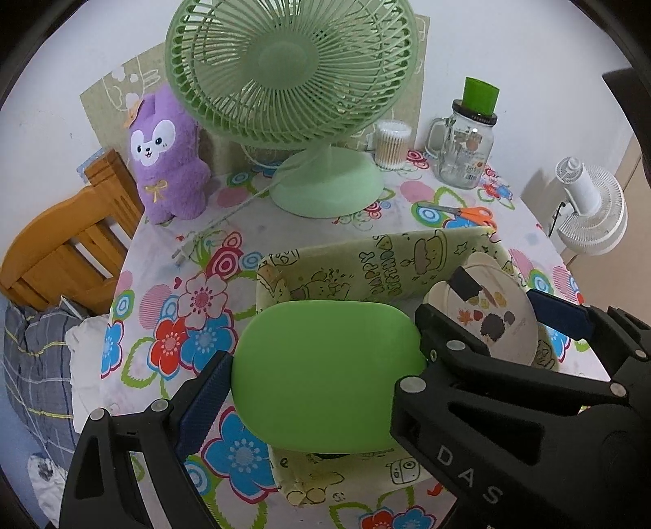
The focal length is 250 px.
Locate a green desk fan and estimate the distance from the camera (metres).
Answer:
[292, 81], 0.144 metres

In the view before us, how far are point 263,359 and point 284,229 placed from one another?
24.4 cm

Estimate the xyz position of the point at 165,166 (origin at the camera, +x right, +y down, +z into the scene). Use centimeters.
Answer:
(-23.6, -17.1, 27.6)

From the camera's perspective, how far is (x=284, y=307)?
0.12 meters

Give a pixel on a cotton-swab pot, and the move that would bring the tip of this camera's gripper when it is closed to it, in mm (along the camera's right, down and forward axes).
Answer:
(392,143), offset (104, -263, 217)

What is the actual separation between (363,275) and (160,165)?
325 millimetres

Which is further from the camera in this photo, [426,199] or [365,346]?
[426,199]

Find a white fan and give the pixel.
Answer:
(590, 208)

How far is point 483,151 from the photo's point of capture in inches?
11.57

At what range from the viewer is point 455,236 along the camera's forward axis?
7.19 inches

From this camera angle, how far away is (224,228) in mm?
335

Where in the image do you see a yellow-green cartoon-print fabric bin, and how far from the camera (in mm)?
(390, 265), 198 mm

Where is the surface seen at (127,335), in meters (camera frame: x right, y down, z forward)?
(-0.269, 0.068, 0.249)

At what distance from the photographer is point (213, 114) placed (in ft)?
0.59

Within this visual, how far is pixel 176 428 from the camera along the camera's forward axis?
60mm

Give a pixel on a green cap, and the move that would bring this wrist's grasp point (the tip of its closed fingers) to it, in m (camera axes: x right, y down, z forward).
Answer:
[481, 97], offset (0.214, -0.297, 0.096)

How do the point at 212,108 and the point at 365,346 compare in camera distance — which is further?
the point at 212,108

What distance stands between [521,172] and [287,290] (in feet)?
2.47

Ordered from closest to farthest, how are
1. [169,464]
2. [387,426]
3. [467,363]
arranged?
[169,464], [467,363], [387,426]

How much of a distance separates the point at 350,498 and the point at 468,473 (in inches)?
3.20

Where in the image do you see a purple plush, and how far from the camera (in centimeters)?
[166,159], 27.1 centimeters

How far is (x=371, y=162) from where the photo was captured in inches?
14.66

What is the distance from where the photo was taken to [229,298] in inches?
10.76
